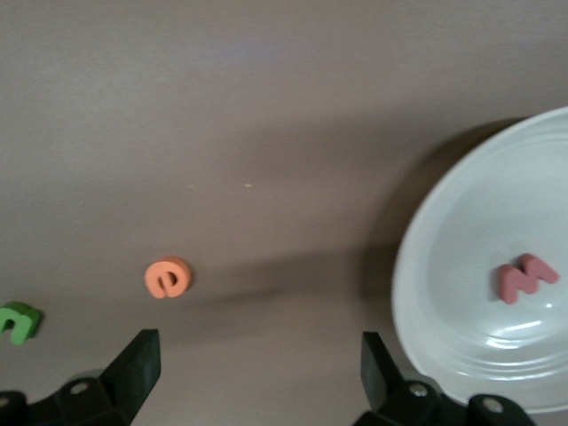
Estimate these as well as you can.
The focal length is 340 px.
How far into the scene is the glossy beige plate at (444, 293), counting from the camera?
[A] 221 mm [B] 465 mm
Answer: [A]
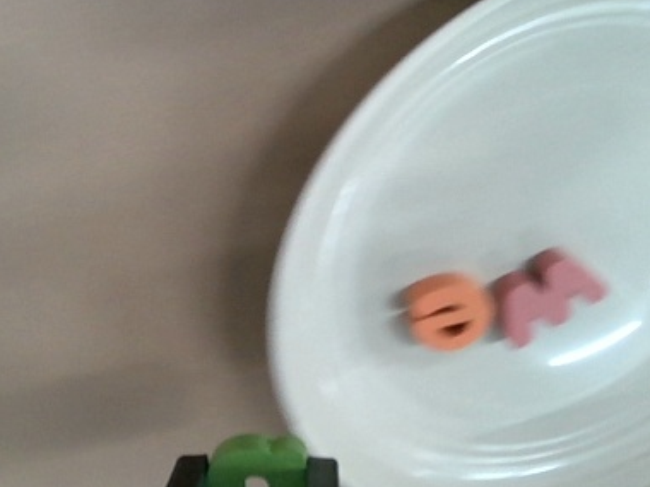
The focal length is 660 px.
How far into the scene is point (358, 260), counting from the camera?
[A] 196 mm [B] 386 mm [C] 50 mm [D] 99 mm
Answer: [A]
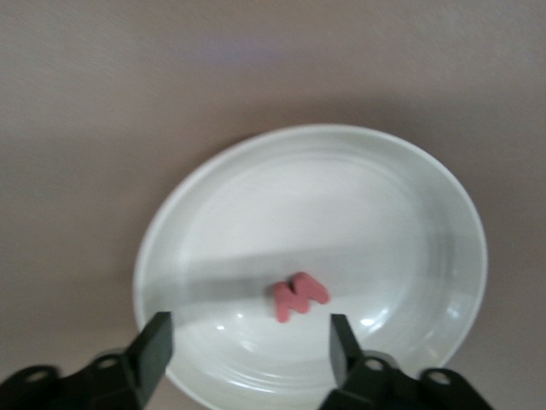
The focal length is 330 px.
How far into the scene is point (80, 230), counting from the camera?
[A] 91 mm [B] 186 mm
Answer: [B]
